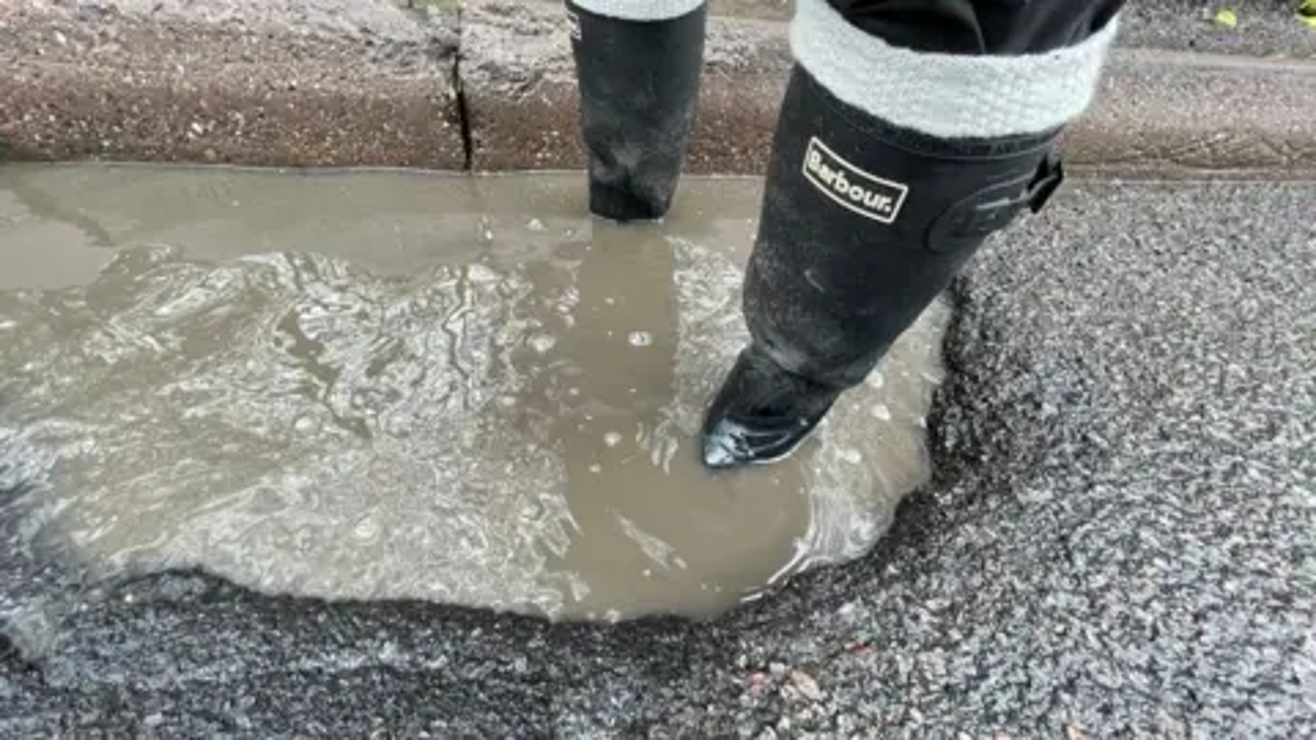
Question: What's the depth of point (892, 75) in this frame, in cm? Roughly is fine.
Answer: roughly 86 centimetres

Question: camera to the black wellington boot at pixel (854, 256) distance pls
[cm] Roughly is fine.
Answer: roughly 94 centimetres

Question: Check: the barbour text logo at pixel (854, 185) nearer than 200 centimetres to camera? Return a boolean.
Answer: true

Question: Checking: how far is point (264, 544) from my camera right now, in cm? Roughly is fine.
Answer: roughly 106 centimetres

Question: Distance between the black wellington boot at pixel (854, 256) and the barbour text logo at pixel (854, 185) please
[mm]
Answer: roughly 53 millimetres

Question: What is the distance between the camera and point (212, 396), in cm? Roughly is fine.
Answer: roughly 118 centimetres

